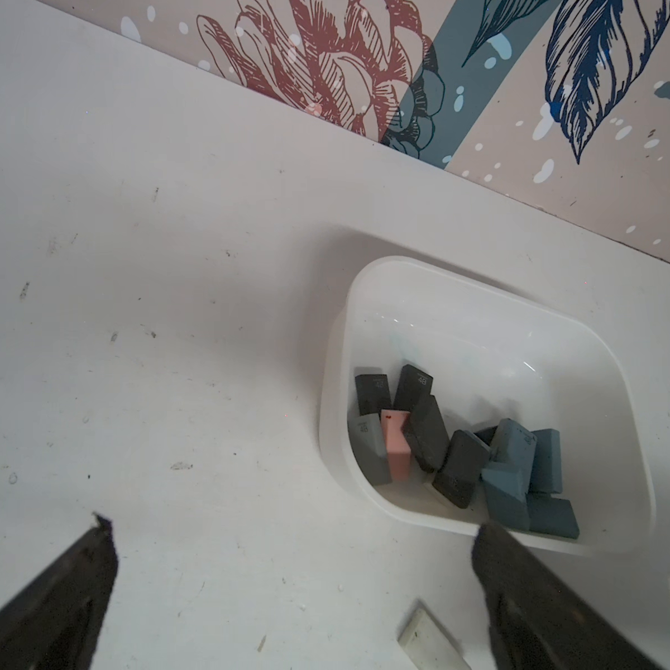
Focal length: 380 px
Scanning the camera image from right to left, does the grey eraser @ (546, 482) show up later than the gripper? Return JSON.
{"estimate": "no"}
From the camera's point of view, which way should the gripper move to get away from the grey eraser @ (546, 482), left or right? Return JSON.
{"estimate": "left"}
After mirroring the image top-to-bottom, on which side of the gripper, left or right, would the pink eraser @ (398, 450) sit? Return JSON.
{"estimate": "right"}
